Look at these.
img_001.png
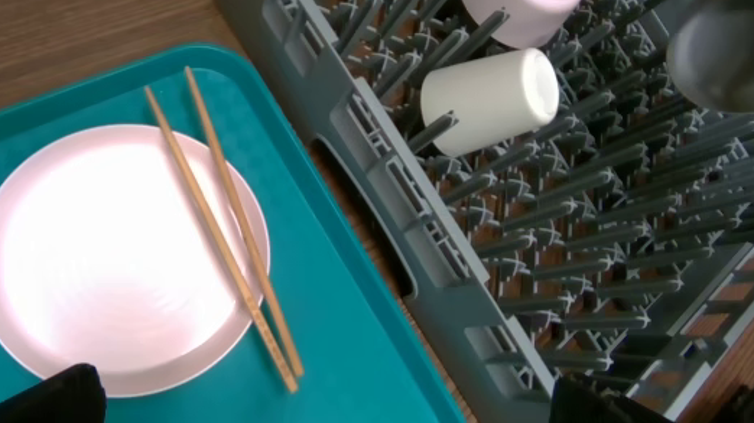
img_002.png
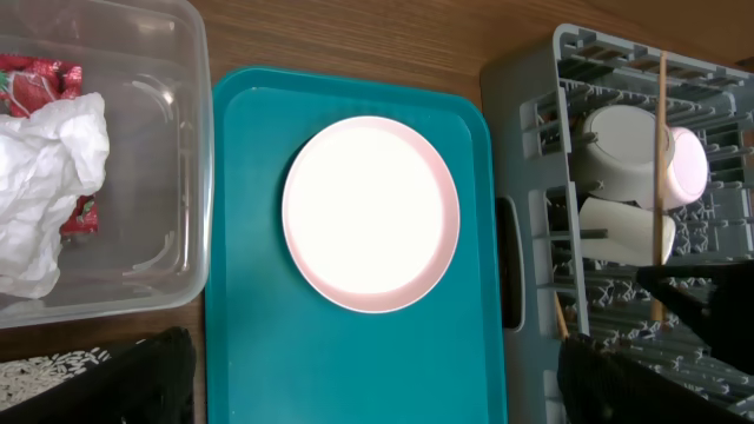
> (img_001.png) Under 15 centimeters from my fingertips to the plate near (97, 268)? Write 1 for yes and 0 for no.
0
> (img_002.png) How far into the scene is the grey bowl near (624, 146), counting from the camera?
Depth: 41.7 centimeters.
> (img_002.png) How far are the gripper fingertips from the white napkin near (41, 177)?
Approximately 24.6 centimeters.
